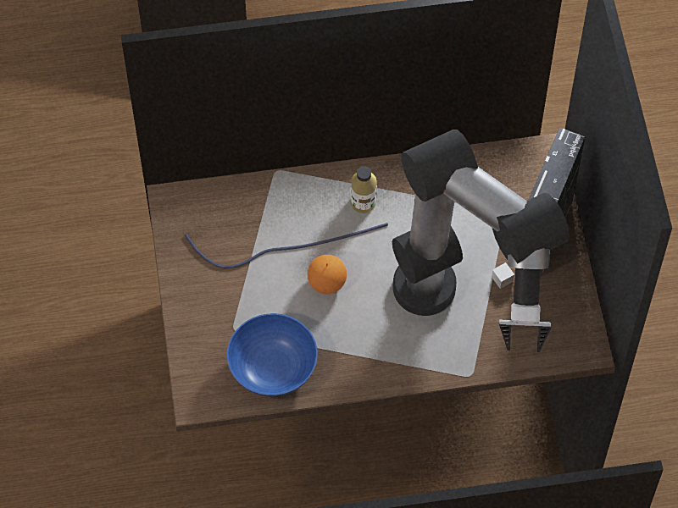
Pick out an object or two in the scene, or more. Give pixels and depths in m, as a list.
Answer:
- bottle (364, 190): 4.398 m
- cube (502, 275): 4.369 m

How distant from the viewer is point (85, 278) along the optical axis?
5.441 metres

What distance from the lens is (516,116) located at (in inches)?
189.31

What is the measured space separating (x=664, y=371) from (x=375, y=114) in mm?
1138

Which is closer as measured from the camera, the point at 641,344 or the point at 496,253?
the point at 496,253

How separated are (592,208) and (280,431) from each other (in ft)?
3.986

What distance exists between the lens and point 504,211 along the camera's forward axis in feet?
12.673

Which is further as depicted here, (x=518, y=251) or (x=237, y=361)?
(x=237, y=361)

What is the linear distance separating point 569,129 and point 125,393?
143.2 centimetres

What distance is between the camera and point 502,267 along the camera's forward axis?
14.365ft

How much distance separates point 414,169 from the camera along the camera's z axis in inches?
152.61

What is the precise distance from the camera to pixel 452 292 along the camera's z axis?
4.349 metres

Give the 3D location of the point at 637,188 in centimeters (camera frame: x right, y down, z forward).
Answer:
(56.1, -12.3, 392.8)

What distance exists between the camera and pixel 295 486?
16.948 feet

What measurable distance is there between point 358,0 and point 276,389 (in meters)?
1.882

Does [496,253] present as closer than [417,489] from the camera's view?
Yes

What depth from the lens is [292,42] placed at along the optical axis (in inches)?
173.70

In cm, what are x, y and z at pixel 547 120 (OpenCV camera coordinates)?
(56.5, -36.2, 567.3)
